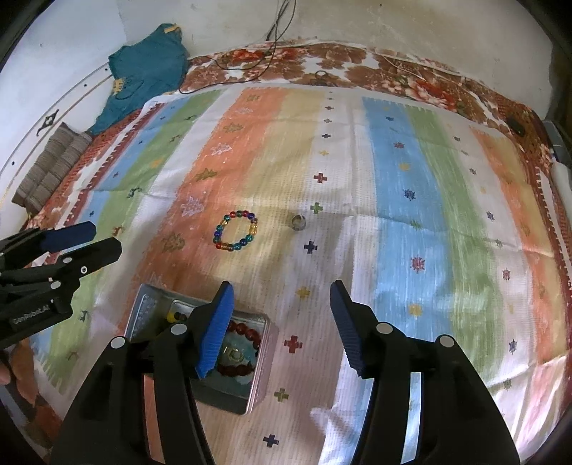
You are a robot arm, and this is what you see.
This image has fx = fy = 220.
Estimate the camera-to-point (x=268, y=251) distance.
Around 26.9 cm.

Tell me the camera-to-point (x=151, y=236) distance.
Around 29.2 cm.

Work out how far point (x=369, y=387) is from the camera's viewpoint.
Around 17.4 cm.

